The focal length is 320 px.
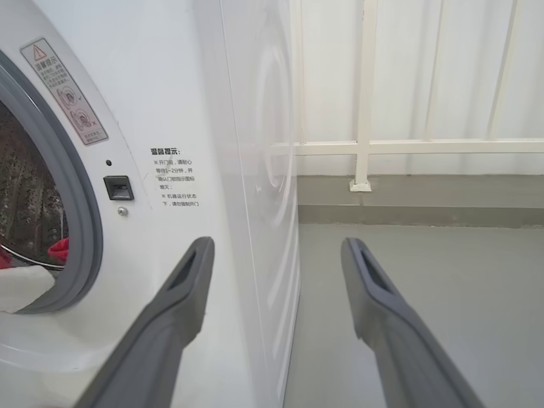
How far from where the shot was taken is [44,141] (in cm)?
25.3

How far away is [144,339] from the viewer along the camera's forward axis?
2.61 inches

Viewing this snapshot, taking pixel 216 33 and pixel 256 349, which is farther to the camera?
pixel 256 349

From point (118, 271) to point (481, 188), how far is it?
3.585ft

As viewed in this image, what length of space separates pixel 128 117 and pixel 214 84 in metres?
0.064

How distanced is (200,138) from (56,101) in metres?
0.127

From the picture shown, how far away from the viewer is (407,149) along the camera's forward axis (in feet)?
3.256

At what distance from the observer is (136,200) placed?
26.7 centimetres

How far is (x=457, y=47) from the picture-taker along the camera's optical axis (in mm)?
902

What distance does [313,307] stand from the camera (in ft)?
2.371

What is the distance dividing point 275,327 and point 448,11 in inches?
37.53

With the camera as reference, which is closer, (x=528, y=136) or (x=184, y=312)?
(x=184, y=312)

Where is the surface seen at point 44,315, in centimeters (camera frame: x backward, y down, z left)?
(-37.0, 13.1, 26.7)

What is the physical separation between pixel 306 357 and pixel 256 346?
0.332m

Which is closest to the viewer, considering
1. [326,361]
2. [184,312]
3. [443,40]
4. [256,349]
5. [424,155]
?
[184,312]

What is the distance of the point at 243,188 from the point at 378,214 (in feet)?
2.618

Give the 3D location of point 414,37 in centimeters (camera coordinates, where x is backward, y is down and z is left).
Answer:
(-90.8, -48.2, -41.0)

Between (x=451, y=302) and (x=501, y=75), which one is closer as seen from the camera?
(x=451, y=302)

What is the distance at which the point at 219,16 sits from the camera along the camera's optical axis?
0.685ft

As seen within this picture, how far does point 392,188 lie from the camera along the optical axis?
108.2 centimetres

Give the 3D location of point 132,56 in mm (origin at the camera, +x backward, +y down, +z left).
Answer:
(-195, -92, 88)

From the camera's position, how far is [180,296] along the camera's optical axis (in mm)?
77

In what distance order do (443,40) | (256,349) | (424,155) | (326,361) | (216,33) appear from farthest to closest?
(424,155) > (443,40) > (326,361) > (256,349) > (216,33)
